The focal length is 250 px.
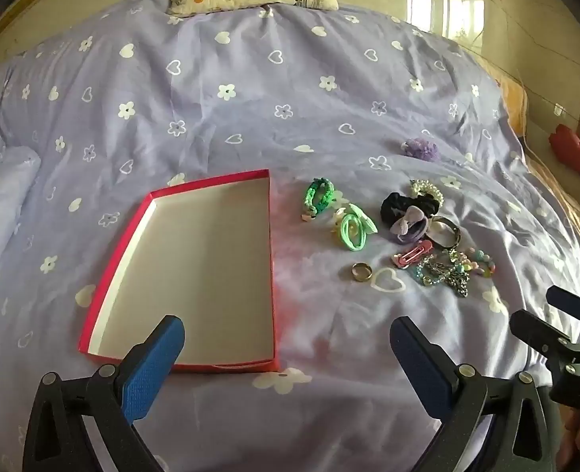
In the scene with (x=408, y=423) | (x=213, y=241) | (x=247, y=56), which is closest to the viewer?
(x=408, y=423)

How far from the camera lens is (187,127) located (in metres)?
0.474

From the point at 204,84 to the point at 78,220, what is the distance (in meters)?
0.385

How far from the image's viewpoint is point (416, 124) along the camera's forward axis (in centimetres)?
54.5

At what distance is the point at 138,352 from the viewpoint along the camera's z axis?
6.9 cm

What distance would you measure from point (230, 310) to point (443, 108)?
0.708 meters

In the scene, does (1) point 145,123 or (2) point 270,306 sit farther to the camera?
(1) point 145,123

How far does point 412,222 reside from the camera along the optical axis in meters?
0.274

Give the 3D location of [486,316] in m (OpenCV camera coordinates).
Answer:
(0.199, 0.078, 0.179)

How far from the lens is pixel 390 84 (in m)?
0.499

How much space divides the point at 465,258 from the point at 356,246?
137 millimetres

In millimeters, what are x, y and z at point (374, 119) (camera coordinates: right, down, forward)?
(204, -285, 529)

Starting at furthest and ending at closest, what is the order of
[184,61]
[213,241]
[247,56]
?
[247,56], [184,61], [213,241]

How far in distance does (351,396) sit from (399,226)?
0.205 m

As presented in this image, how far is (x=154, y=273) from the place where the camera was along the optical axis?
0.874ft

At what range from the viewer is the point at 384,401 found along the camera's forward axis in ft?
0.414

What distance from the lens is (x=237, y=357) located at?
0.606 ft

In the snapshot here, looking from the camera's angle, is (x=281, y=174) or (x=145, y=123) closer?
(x=281, y=174)

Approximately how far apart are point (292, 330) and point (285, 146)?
349 millimetres

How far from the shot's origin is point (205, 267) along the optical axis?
268mm

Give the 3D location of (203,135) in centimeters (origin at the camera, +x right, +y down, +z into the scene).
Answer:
(-18.2, -21.6, 47.3)

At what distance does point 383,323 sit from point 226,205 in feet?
0.852

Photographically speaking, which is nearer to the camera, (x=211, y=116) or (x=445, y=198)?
(x=445, y=198)
